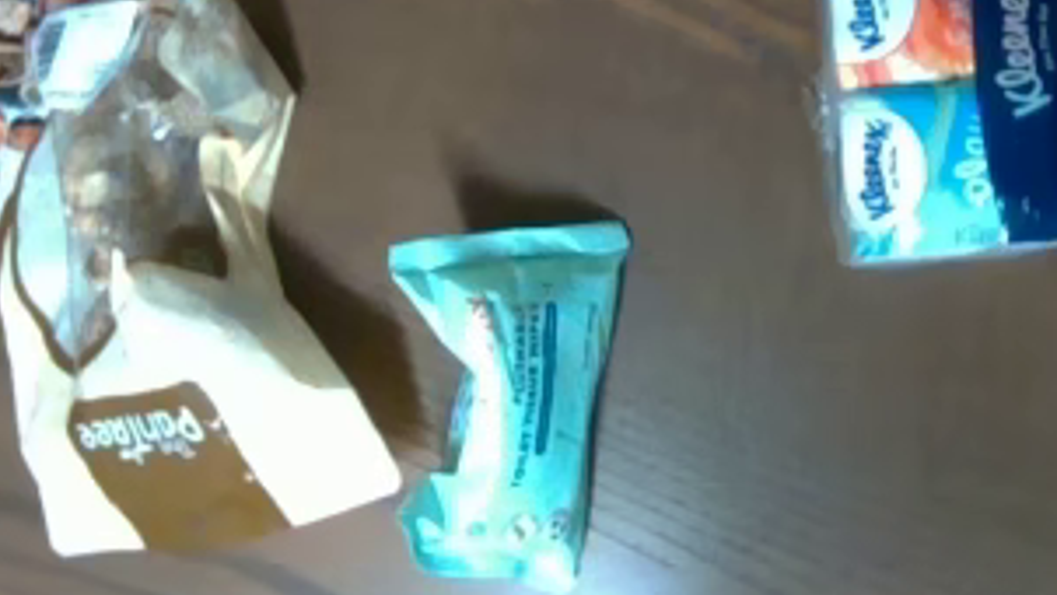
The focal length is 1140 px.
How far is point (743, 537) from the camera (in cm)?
41.0
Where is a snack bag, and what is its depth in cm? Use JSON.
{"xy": [190, 414], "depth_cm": 38.0}
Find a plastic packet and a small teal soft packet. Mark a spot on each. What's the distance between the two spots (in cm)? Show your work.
Plastic packet: pixel (943, 12), depth ≈ 33.8 cm
Small teal soft packet: pixel (516, 292), depth ≈ 36.9 cm
Offset in the image plane ≈ 15.4 cm
Depth offset = 36.9 - 33.8 = 3.1 cm
Total distance = √(offset in the image plane² + depth offset²) = √(15.4² + 3.1²) = 15.7 cm
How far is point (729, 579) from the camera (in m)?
0.411
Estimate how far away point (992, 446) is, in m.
0.399
